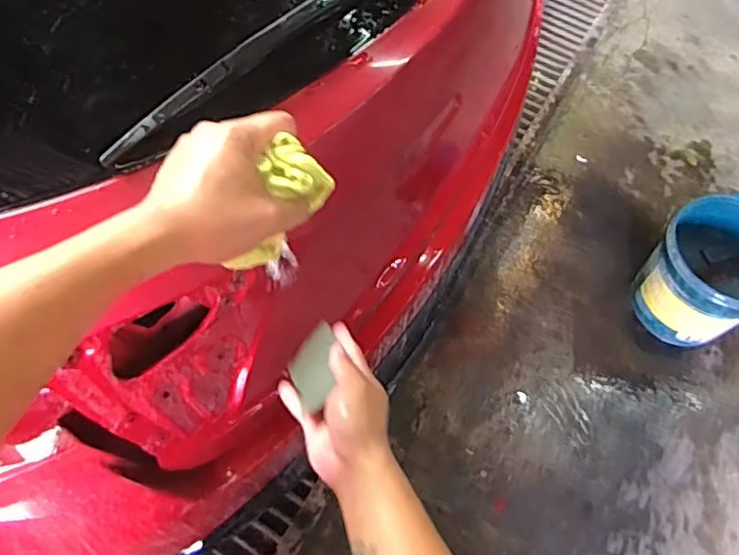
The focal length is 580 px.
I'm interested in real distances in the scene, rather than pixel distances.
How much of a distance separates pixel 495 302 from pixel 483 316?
0.221 ft

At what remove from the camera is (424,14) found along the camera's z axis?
0.66m

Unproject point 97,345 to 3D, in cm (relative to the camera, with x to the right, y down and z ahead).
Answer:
(-27.5, 6.8, 60.0)

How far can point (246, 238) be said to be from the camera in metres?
0.41

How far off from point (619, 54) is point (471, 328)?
1.35 m

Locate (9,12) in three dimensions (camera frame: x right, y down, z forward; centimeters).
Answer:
(-31.6, -23.3, 50.8)

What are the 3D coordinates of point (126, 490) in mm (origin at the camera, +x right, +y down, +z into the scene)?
(-303, 264, 747)

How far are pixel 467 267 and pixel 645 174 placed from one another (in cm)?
72.2

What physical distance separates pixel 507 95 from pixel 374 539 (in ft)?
2.93

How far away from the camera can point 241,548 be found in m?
1.44

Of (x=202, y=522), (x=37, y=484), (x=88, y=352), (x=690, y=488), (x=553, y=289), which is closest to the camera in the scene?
(x=88, y=352)

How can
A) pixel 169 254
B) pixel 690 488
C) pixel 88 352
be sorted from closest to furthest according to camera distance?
pixel 169 254 → pixel 88 352 → pixel 690 488

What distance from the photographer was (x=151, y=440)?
28.37 inches

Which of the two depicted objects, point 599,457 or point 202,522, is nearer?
point 202,522

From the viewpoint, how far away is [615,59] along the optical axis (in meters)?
2.21

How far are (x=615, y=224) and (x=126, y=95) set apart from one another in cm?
162.2

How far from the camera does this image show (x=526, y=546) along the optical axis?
1383mm

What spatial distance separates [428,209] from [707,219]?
1.00m

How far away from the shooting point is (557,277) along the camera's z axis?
1.71 m

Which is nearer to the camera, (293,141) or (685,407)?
(293,141)

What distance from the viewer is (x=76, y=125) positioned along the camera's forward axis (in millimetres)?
530

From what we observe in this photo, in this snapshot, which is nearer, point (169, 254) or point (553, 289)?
point (169, 254)

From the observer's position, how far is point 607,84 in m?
2.14
